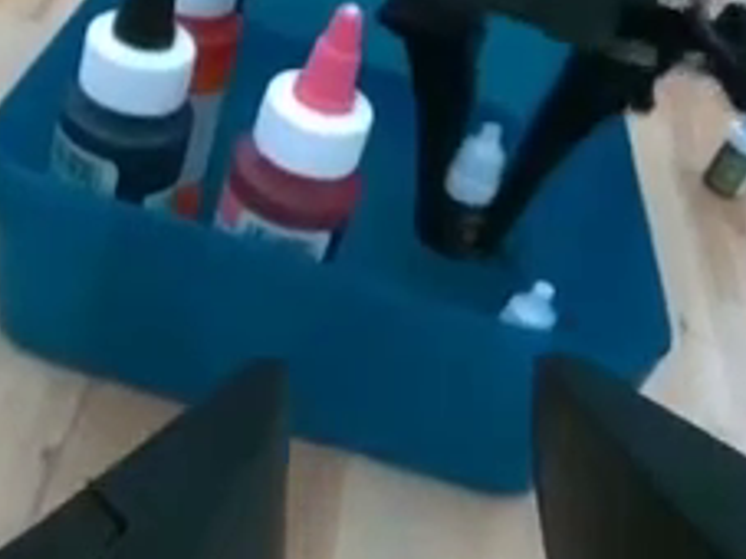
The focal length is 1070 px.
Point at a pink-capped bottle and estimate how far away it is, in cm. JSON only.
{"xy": [290, 198], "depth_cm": 26.5}
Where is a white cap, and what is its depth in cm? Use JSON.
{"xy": [136, 80], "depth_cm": 25.9}
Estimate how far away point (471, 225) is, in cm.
35.3
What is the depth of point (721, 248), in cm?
46.2
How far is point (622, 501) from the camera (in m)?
0.08
